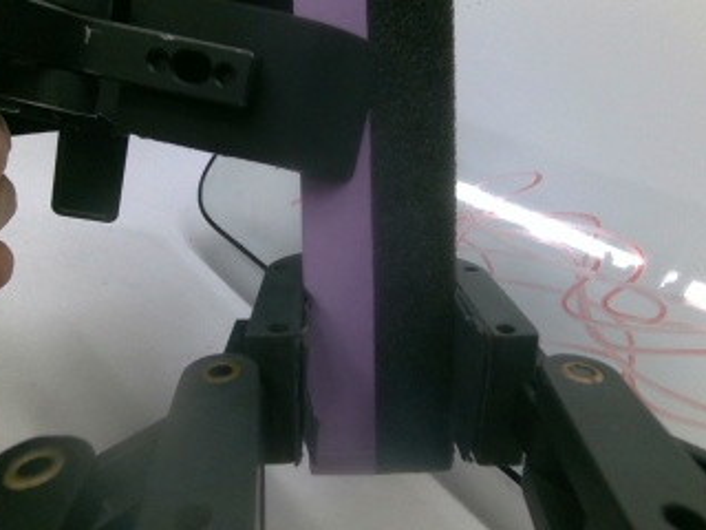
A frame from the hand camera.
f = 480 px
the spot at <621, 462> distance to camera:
5.4cm
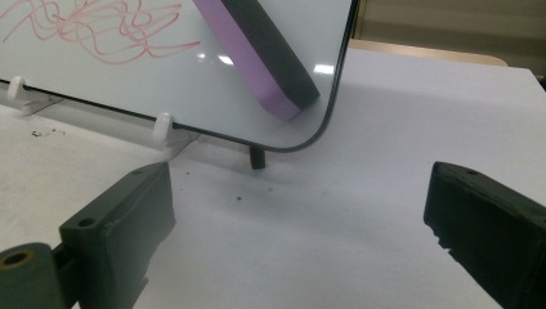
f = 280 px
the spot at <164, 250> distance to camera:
15.9cm
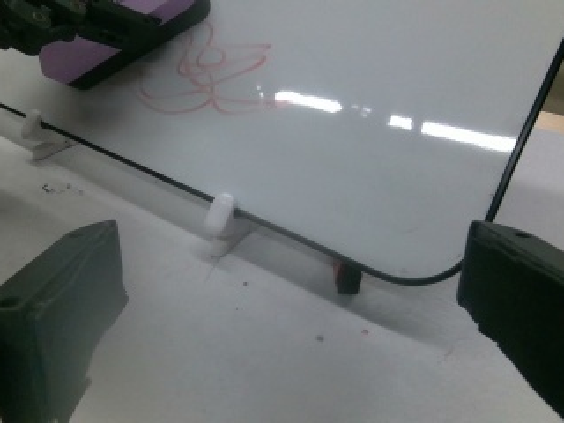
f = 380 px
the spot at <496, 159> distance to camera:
16.1cm
